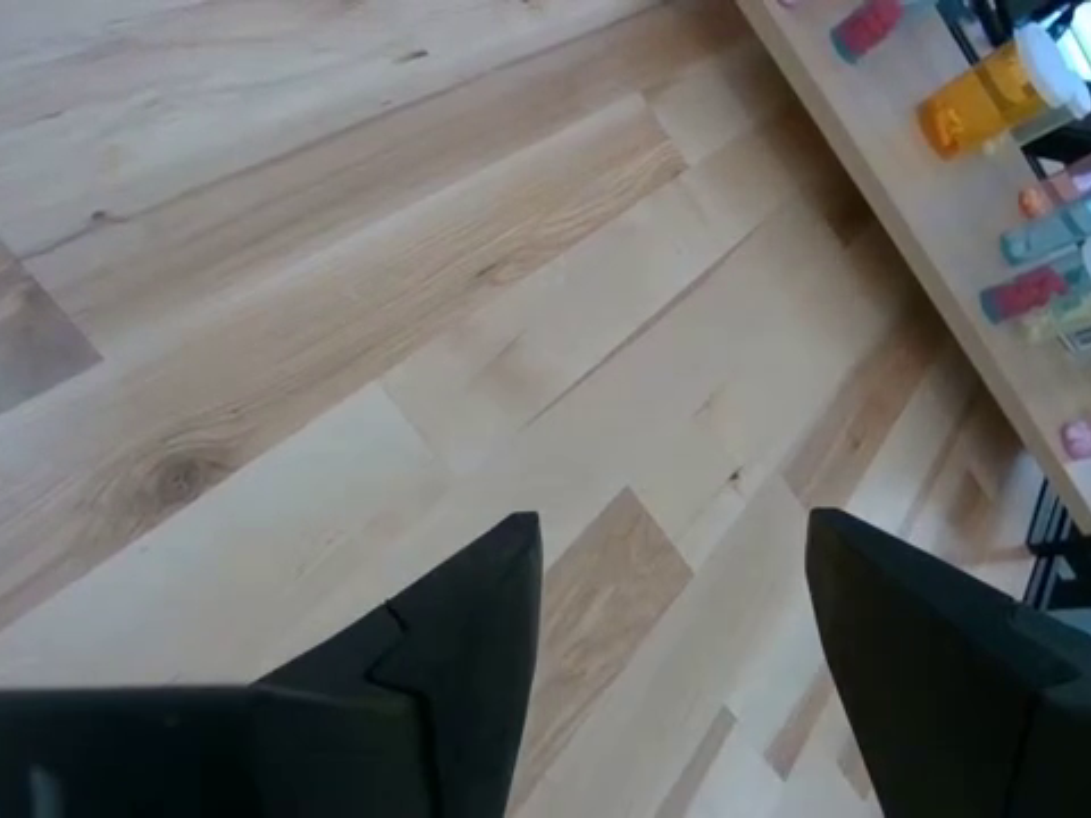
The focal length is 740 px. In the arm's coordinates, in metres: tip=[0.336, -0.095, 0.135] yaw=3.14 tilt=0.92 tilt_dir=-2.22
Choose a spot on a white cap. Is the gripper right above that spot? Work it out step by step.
White cap: pixel (1051, 76)
Where the gripper would land: (348, 609)
Error right in the picture: about 0.298 m
Error up in the picture: about 0.278 m
Picture right, in the arm's axes = (cos(yaw), sin(yaw)) = (cos(3.14), sin(3.14)) = (-1.000, 0.002)
Picture up, in the arm's axes = (-sin(yaw), cos(yaw)) = (-0.002, -1.000)
Move = error right * picture right + error up * picture up = 0.298 * (-1.000, 0.002) + 0.278 * (-0.002, -1.000) = (-0.299, -0.277) m
Target = tip + move = (0.336, -0.095) + (-0.299, -0.277) = (0.037, -0.372) m
Distance to move = sqrt((-0.299)^2 + (-0.277)^2) = 0.408 m
Lined up (within 0.02 m)? 0.408 >= 0.02, so no
